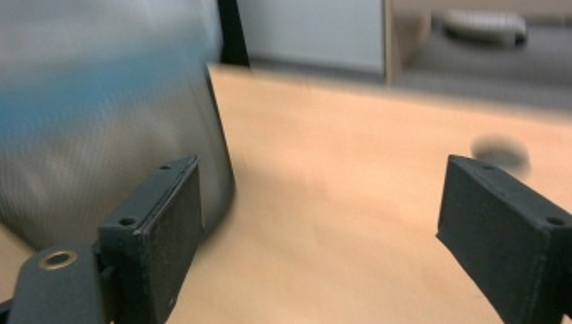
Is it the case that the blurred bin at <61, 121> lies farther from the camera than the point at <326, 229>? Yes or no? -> No
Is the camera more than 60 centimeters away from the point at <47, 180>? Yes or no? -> No
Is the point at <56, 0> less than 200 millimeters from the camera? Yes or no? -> Yes
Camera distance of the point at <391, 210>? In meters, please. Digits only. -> 0.321
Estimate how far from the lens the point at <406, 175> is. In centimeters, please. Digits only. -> 35.1
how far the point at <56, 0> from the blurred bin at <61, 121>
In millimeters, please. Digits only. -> 52
